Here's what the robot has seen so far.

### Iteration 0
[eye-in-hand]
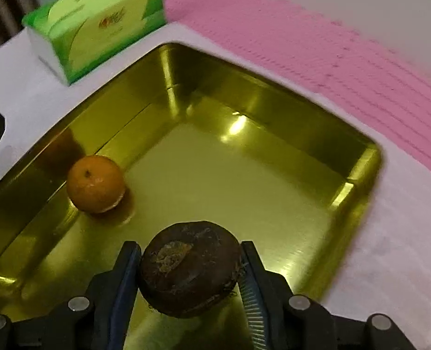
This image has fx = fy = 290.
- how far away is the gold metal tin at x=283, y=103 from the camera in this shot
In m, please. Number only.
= 0.185
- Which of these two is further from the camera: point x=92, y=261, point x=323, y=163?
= point x=323, y=163
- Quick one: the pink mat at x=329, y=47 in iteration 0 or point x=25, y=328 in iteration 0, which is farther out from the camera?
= pink mat at x=329, y=47 in iteration 0

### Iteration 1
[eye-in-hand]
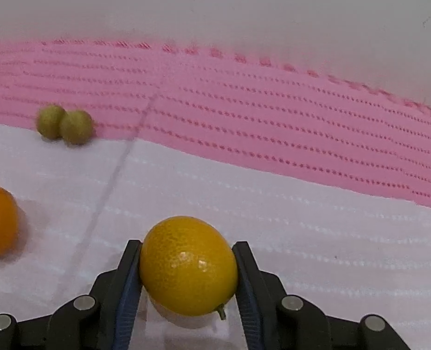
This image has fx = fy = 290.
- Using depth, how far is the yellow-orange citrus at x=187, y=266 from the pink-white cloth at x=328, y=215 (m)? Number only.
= 0.115
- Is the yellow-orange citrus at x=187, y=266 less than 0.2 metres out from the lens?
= yes
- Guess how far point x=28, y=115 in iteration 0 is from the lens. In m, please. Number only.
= 0.230

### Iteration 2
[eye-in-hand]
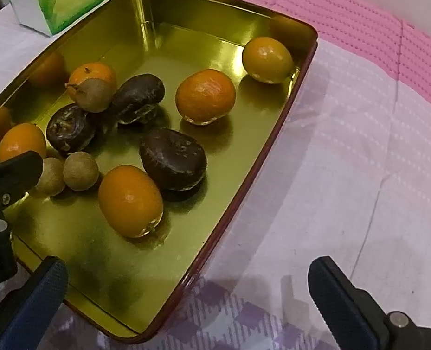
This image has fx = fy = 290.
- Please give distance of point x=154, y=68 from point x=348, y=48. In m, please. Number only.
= 0.198
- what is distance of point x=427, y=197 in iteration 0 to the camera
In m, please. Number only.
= 0.187
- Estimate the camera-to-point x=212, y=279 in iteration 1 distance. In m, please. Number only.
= 0.096
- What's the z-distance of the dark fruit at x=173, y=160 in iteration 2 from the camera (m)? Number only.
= 0.156
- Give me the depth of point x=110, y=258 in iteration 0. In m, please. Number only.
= 0.169
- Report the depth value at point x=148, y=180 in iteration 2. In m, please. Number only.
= 0.155
